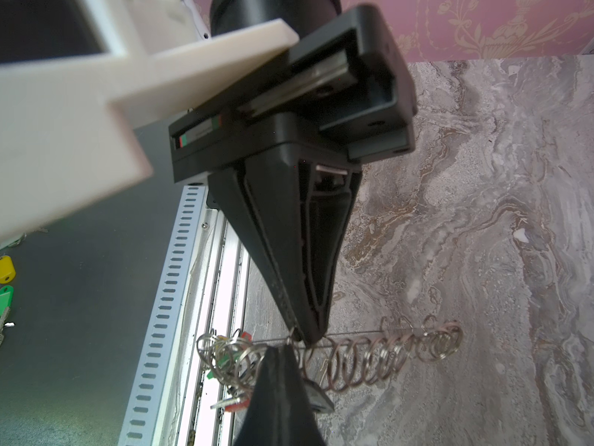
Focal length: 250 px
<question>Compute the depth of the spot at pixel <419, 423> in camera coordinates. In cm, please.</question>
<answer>Depth: 29.1 centimetres.</answer>
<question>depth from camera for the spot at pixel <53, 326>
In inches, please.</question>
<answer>Maybe 12.9 inches.</answer>
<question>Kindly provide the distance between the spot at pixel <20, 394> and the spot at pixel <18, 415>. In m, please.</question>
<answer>~0.021 metres</answer>
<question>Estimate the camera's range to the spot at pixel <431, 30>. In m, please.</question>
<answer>Roughly 0.564 metres.</answer>
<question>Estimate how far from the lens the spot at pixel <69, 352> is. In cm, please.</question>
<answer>31.4 centimetres from the camera.</answer>
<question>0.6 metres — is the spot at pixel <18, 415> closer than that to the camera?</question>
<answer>Yes.</answer>
